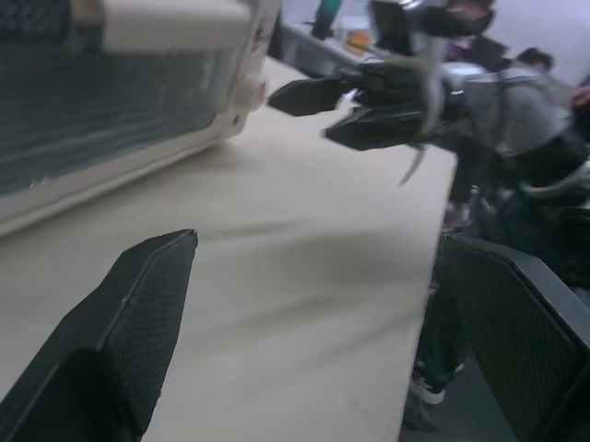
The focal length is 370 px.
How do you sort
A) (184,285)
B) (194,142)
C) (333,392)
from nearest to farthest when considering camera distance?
(184,285) → (333,392) → (194,142)

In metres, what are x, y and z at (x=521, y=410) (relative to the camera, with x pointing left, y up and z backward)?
(-0.042, -0.035, -0.066)

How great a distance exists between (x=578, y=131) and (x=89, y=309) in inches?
15.58

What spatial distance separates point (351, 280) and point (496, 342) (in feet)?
0.727

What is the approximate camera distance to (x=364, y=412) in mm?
212

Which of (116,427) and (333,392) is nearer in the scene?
(116,427)

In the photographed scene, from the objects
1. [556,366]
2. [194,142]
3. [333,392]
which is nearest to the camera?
[556,366]

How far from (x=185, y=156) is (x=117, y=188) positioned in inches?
2.78

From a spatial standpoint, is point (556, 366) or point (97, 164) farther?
point (97, 164)

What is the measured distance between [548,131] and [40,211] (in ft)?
1.288

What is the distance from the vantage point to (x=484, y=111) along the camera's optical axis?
1.026 feet

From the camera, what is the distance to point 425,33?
0.905 feet

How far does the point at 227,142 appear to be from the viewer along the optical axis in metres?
0.390

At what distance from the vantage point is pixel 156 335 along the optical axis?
0.240 feet

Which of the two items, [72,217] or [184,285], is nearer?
[184,285]

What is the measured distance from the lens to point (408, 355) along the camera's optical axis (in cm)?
25.4

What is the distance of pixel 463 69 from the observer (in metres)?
0.317

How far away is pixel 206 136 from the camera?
0.338m

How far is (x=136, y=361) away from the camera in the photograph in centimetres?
6.5

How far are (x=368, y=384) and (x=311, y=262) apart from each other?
0.103 meters

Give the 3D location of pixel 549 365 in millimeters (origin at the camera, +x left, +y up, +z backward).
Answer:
(-44, -25, -62)

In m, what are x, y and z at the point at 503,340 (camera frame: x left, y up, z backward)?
(-0.042, -0.024, -0.072)

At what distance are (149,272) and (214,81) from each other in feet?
0.890
